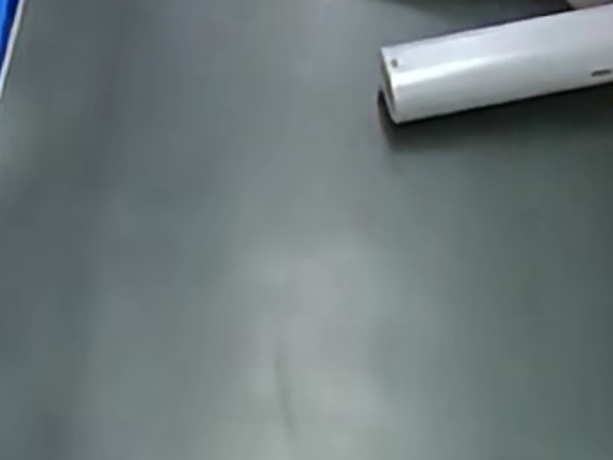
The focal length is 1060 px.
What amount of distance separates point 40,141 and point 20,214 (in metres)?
0.037

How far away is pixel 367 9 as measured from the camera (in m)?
0.491

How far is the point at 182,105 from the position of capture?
45.6 cm

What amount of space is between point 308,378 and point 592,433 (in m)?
0.099

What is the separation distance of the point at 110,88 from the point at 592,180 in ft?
0.670

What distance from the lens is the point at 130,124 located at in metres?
0.449

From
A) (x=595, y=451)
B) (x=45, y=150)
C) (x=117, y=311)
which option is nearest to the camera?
(x=595, y=451)

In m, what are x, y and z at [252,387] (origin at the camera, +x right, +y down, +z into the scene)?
(-0.018, 0.053, 0.366)

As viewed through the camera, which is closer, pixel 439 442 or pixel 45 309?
pixel 439 442

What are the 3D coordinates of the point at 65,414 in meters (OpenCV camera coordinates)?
(-0.079, 0.061, 0.364)

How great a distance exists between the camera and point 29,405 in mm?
367

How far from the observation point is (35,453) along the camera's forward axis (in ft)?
1.167

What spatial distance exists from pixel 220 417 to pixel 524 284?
0.391 ft

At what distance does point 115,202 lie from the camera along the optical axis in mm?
418

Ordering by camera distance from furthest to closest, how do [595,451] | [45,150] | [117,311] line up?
[45,150] → [117,311] → [595,451]

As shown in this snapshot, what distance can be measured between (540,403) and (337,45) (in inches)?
7.66

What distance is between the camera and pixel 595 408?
35.7cm

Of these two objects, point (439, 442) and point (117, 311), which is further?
point (117, 311)

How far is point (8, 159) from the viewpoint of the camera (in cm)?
42.8

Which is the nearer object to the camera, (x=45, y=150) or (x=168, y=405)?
(x=168, y=405)

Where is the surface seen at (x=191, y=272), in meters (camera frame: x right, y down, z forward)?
(-0.041, 0.016, 0.397)

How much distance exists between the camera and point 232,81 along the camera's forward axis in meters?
0.465

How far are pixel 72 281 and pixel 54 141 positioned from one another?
0.233ft
